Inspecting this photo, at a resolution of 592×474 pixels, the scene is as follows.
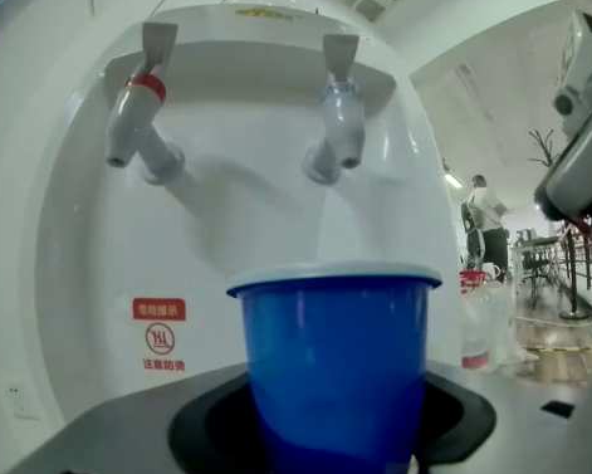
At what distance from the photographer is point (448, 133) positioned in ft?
10.168

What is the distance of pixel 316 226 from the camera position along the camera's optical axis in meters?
0.145

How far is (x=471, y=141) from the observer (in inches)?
121.36

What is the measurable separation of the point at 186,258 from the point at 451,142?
5.237 meters

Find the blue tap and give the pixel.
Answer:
(339,123)

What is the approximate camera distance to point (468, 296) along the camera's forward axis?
1.677 feet

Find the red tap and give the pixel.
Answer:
(138, 111)

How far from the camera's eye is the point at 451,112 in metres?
2.569

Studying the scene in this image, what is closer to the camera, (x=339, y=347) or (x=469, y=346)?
(x=339, y=347)

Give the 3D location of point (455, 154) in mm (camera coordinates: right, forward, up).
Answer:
(3808, 3618, 2242)

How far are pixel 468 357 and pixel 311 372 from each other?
766 mm

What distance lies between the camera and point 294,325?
0.058m

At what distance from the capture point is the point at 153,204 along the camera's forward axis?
0.495ft

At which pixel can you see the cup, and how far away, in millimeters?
(337, 379), 50 millimeters

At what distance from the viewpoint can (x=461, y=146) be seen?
3.322 m

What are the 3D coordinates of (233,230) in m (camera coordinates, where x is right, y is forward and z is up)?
(-0.047, 0.144, 0.005)

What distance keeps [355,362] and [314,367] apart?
0.014 meters

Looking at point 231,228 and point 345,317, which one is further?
point 231,228

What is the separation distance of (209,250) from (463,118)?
4.718 metres

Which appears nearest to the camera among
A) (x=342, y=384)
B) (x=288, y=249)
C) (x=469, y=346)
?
(x=342, y=384)
